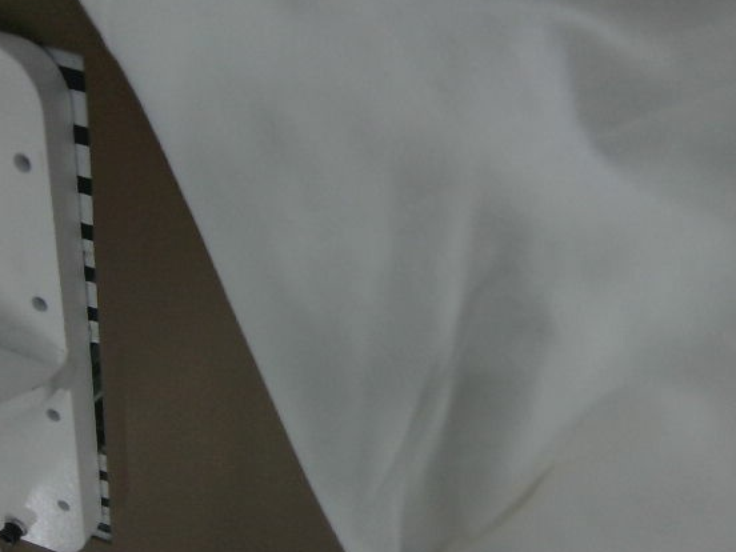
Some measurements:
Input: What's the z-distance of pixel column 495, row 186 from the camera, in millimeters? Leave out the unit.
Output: 189
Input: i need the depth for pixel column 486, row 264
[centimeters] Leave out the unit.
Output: 20.0
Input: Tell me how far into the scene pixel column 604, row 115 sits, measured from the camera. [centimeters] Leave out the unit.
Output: 18.3
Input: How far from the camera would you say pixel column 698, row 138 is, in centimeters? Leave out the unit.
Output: 17.9
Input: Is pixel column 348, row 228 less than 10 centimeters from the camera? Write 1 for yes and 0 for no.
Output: 0
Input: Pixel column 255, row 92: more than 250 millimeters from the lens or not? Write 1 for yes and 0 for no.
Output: 0
